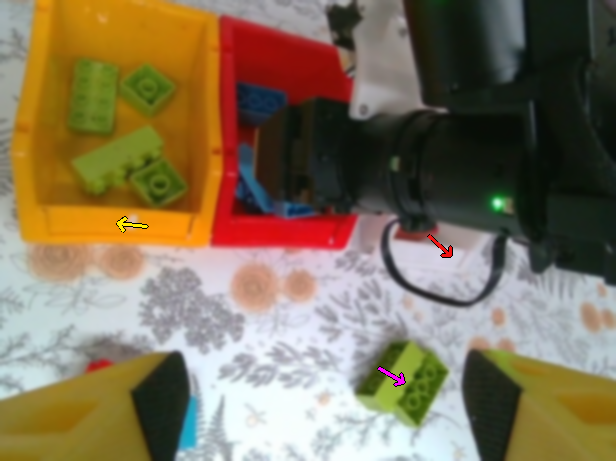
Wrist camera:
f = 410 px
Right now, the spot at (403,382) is 11 inches from the gripper tips.
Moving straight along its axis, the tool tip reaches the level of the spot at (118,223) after 7 inches.
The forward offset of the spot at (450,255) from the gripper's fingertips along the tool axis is 11 inches.
